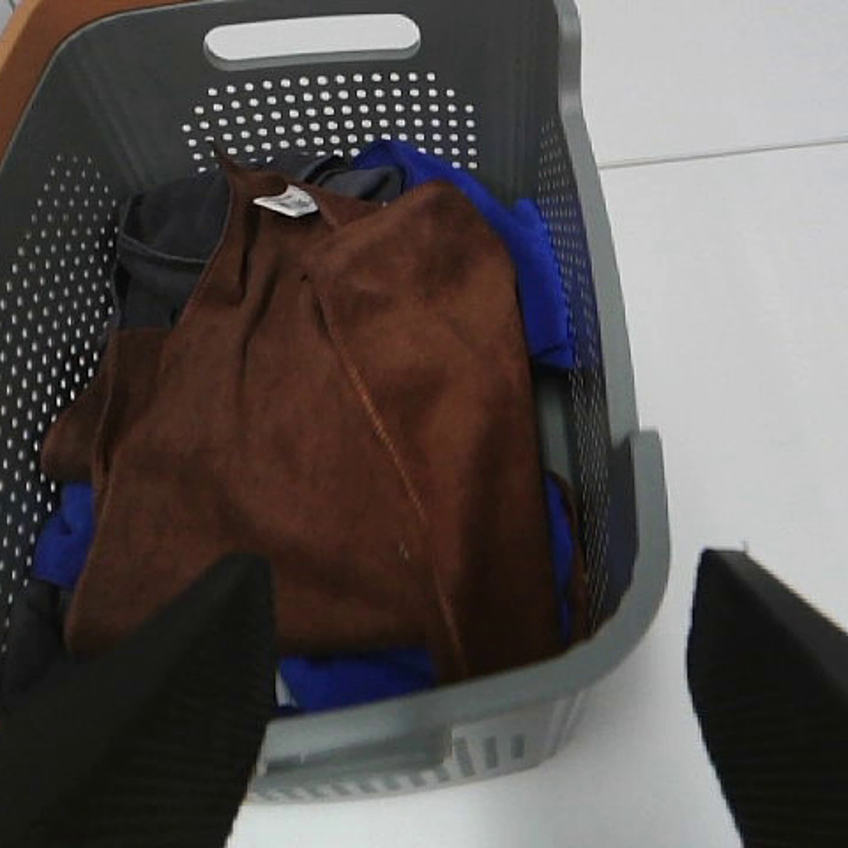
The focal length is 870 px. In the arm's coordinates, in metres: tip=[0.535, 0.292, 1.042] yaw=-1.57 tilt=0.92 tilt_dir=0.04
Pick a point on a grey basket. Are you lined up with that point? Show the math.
Grey basket: at (615, 354)
Where the gripper would land, going straight down: (497, 832)
Gap right in the image ~ 0.046 m
Gap up in the image ~ 0.141 m
Image right, in the arm's axes = (cos(yaw), sin(yaw)) = (cos(-1.57), sin(-1.57)) = (0.001, -1.000)
Image up, in the arm's axes = (-sin(yaw), cos(yaw)) = (1.000, 0.001)
Move = gap right * image right + gap up * image up = 0.046 * (0.001, -1.000) + 0.141 * (1.000, 0.001) = (0.141, -0.046) m
New position = tip + move = (0.535, 0.292) + (0.141, -0.046) = (0.676, 0.246) m
Length of the move = sqrt(0.141**2 + (-0.046)**2) = 0.148 m
Lined up (within 0.02 m)? 0.148 >= 0.02, so no
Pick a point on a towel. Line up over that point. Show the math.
Towel: at (341, 405)
Where the gripper would land, going straight down: (497, 832)
Gap right in the image ~ -0.064 m
Gap up in the image ~ 0.153 m
Image right, in the arm's axes = (cos(yaw), sin(yaw)) = (cos(-1.57), sin(-1.57)) = (0.001, -1.000)
Image up, in the arm's axes = (-sin(yaw), cos(yaw)) = (1.000, 0.001)
Move = gap right * image right + gap up * image up = -0.064 * (0.001, -1.000) + 0.153 * (1.000, 0.001) = (0.153, 0.064) m
New position = tip + move = (0.535, 0.292) + (0.153, 0.064) = (0.688, 0.356) m
Length of the move = sqrt(0.153**2 + 0.064**2) = 0.166 m
Lined up before the move (within 0.02 m)? 0.166 >= 0.02, so no
